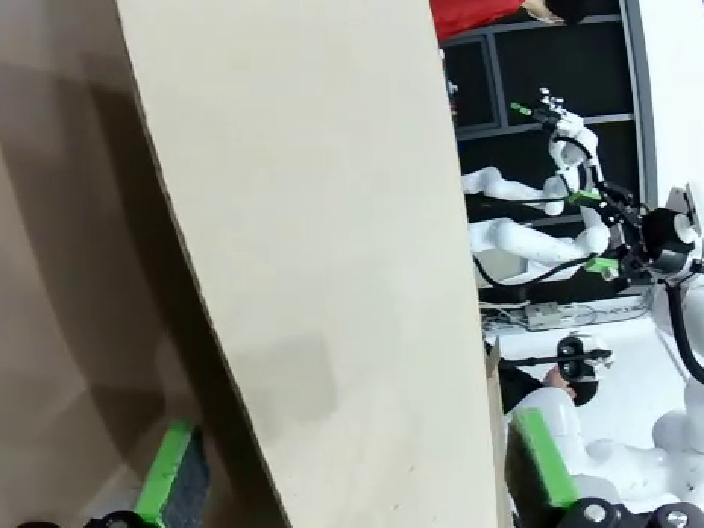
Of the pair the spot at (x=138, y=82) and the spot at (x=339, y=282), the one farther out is the spot at (x=339, y=282).
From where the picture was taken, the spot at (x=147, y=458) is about 152 mm away.
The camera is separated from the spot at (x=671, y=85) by 3820 mm.
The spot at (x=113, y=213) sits 155 mm from the camera.
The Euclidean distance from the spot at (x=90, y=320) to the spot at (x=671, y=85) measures 4795 mm.
